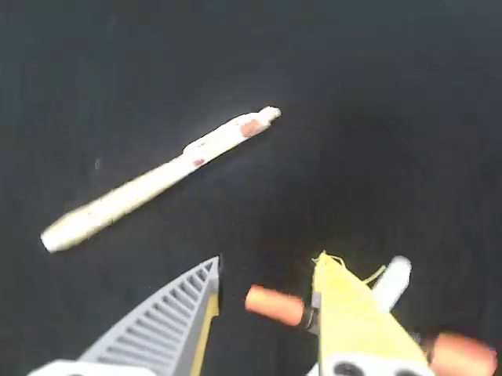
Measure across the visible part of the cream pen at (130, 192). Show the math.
Actual size ~ 14.5 cm
Edge pixels: (43, 245), (274, 107)
Apparent size = sqrt((274 - 43)**2 + (245 - 107)**2) = 269 px
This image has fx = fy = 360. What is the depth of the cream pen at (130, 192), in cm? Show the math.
Depth = focal length * actual size / apparent size = 360 * 14.5 / 269 = 19.4 cm
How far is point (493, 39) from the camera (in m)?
0.244
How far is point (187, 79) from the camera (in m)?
0.210
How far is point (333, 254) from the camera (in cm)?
20.1
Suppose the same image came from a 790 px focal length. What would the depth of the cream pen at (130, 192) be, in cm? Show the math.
Depth = focal length * actual size / apparent size = 790 * 14.5 / 269 = 42.6 cm
